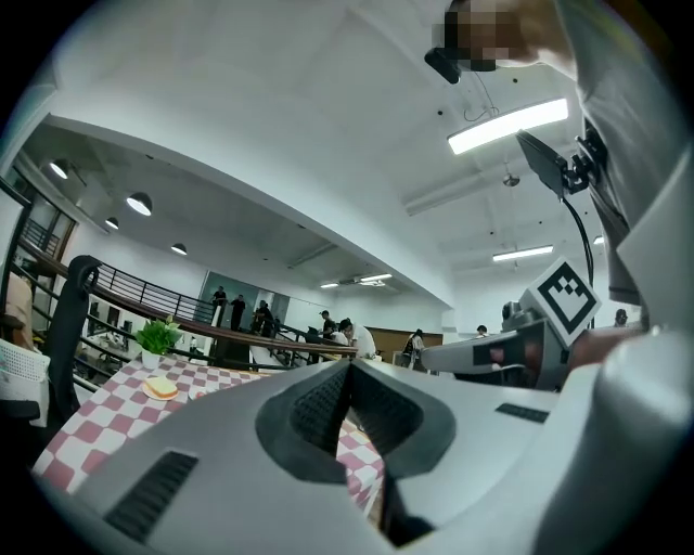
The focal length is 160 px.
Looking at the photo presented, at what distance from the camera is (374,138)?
6.191 ft

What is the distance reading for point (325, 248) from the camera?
4670mm

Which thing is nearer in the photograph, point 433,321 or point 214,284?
point 433,321

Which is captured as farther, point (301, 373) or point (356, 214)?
point (356, 214)

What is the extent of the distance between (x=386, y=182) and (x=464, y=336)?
14.063 feet

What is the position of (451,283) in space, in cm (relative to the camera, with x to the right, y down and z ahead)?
(295.1, 14.3, 409.1)

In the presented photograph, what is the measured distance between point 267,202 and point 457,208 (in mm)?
3131

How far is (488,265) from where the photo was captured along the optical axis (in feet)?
12.380

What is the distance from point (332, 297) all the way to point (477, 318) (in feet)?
16.654

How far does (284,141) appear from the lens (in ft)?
4.779

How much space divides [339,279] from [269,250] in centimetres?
290.2

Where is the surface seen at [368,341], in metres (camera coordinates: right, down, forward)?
(0.400, 1.148, 2.807)

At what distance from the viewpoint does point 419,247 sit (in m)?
3.028

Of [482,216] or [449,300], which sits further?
[449,300]

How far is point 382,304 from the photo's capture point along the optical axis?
594.7cm

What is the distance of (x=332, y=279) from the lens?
665.5 centimetres

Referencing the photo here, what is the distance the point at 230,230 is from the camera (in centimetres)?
454.3
